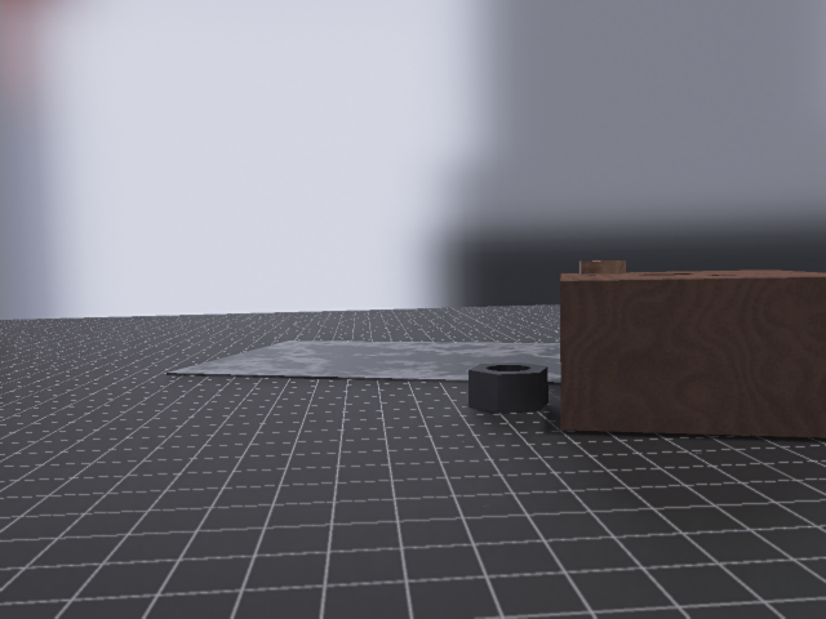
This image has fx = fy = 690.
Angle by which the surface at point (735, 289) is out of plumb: 0°
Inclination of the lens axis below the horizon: 4°
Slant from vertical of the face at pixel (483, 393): 0°
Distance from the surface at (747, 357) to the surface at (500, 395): 12 centimetres
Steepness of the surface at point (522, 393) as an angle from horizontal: 90°
